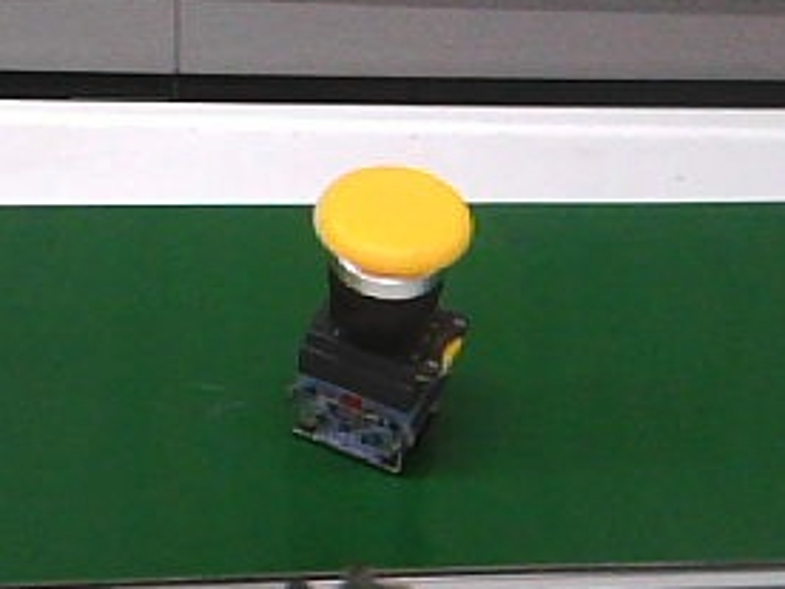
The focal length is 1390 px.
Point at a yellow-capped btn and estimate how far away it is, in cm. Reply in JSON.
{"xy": [393, 226], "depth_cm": 32.1}
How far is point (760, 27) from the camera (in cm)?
61.5
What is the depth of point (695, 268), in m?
0.443
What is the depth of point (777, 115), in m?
0.631
